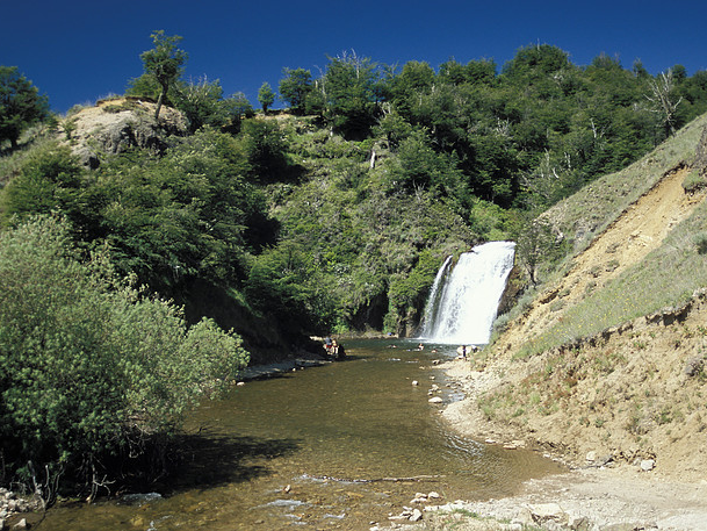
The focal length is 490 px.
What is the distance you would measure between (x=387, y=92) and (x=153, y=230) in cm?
6050

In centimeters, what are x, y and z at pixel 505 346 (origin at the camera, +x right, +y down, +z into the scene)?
(701, 374, 2243)

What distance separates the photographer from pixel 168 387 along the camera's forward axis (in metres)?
11.0

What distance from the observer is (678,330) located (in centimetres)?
1153

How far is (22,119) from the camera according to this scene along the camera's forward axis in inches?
1722

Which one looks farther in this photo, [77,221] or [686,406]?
[77,221]

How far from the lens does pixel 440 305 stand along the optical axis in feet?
146

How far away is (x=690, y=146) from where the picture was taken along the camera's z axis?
25139 millimetres

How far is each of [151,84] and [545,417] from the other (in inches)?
2573

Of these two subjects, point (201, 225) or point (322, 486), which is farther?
point (201, 225)

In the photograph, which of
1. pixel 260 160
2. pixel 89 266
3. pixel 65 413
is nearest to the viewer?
pixel 65 413

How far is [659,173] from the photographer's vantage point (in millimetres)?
23786

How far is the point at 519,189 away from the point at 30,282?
66.7m

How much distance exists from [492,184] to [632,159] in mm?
17101

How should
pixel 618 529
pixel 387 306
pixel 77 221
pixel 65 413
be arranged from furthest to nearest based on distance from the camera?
1. pixel 387 306
2. pixel 77 221
3. pixel 65 413
4. pixel 618 529

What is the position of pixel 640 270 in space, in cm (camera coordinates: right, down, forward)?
(1000, 16, 1682)

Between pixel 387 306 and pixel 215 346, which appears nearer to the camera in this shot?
pixel 215 346

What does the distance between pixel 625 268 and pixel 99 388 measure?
724 inches

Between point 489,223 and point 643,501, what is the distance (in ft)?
175

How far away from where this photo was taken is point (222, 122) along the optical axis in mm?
69488

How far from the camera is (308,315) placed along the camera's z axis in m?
34.7

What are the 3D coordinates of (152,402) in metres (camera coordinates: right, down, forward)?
(-4.24, 2.90, 10.57)

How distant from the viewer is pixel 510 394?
1545 cm
